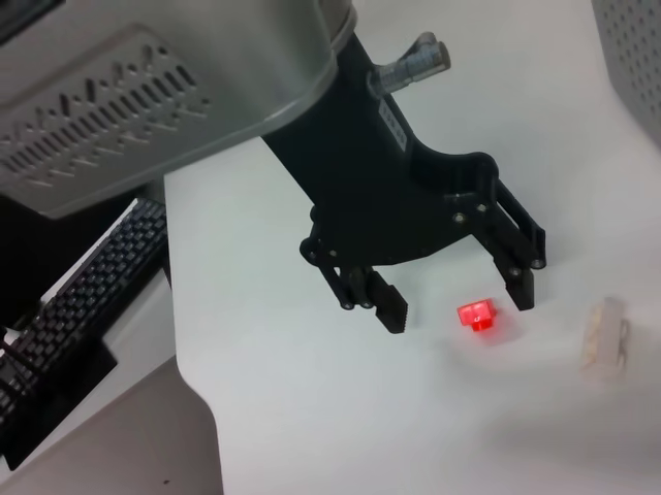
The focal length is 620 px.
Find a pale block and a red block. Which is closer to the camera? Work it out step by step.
Pale block: pixel (606, 332), depth ~ 27.6 cm
Red block: pixel (477, 317), depth ~ 30.9 cm
Comparison: 27.6 < 30.9
Closer: pale block
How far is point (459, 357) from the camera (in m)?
0.31
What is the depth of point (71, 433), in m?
0.71
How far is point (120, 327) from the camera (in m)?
0.77
